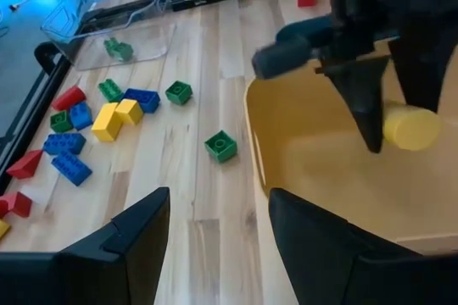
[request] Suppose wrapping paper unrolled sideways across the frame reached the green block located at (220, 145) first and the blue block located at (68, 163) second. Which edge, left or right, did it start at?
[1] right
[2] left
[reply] 1
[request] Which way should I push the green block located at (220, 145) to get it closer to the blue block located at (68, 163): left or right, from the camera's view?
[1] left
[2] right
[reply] 1
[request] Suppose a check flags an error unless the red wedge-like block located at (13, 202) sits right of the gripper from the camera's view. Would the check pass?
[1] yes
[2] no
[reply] 2
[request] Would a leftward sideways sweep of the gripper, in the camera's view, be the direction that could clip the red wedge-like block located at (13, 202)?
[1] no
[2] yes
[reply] 2
